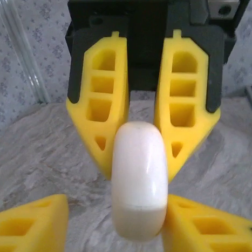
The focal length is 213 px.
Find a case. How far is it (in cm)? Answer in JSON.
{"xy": [139, 180], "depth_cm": 7.1}
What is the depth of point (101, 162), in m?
0.089
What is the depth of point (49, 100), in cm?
87.9
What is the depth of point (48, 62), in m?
0.783
